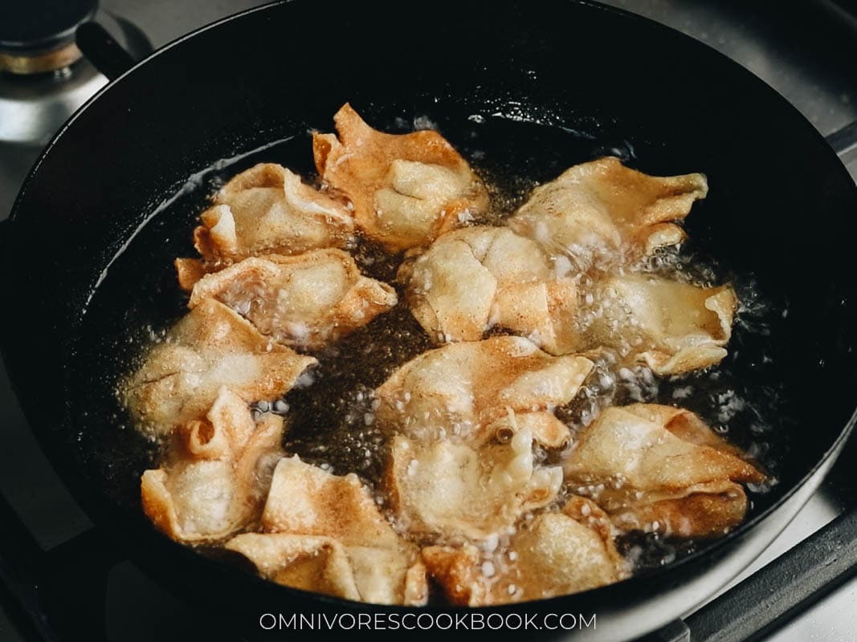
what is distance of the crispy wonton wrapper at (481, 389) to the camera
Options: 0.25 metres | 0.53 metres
0.53 metres
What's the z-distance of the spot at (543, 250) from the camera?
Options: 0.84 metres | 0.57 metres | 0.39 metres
0.57 metres
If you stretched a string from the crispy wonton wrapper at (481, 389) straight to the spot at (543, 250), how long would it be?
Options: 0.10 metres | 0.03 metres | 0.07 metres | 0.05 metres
0.07 metres
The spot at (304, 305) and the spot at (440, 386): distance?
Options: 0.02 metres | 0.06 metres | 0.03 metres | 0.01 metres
0.06 metres
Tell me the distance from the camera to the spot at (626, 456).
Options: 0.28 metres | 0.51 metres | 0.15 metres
0.51 metres
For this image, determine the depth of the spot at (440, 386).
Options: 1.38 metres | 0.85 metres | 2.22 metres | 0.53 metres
0.53 metres
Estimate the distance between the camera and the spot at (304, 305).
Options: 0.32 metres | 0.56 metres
0.56 metres
